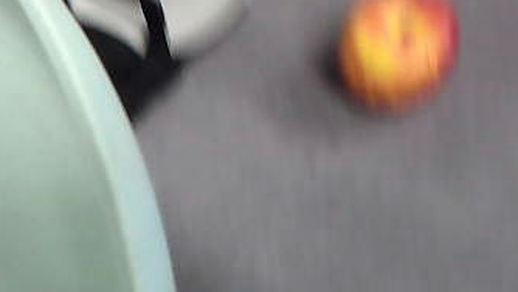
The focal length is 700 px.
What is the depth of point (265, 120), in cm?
47.6
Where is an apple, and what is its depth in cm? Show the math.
Pixel: (397, 48)
Endpoints: (340, 45), (456, 45)
Size in pixels = 456 - 340 = 116 px
Physical size ≈ 6.7 cm
Depth = focal length × physical size / size in pixels = 700 × 6.7 / 116 = 40.4 cm
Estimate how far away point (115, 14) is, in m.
0.496
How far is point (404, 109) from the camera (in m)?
0.461
